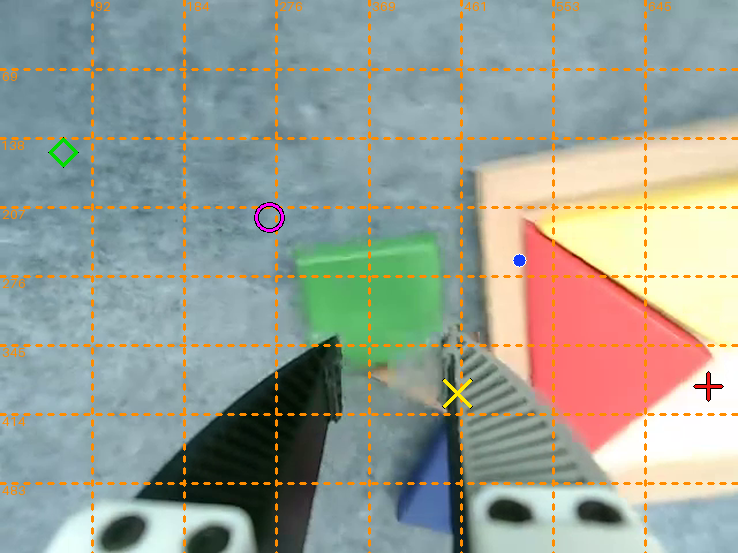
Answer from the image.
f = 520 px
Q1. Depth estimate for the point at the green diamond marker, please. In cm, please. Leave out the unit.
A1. 12.5

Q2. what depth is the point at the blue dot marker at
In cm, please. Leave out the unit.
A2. 12.7

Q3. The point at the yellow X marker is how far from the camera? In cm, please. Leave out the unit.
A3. 10.5

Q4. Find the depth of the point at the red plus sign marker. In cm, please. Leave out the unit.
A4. 15.2

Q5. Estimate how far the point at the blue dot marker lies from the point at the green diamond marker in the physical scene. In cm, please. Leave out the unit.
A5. 11.3

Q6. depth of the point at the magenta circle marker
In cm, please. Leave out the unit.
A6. 13.2

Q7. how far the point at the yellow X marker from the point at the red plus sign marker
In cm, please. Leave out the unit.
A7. 9.4

